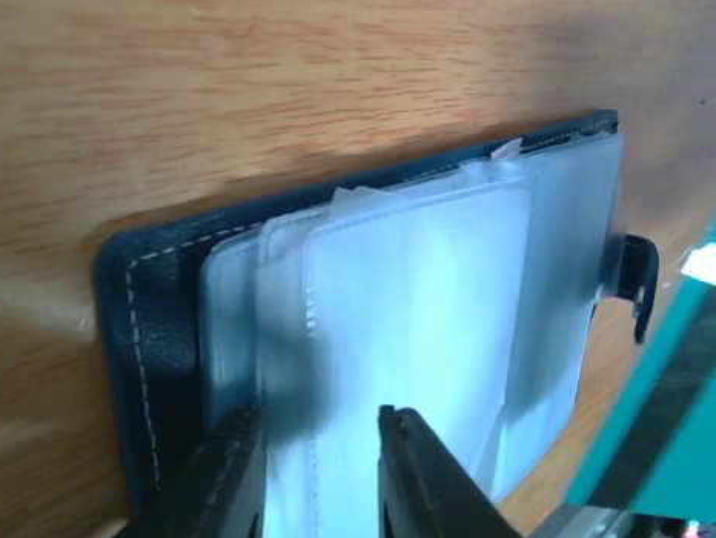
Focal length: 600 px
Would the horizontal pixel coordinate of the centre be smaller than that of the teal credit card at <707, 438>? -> yes
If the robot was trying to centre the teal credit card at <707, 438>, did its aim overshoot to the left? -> yes
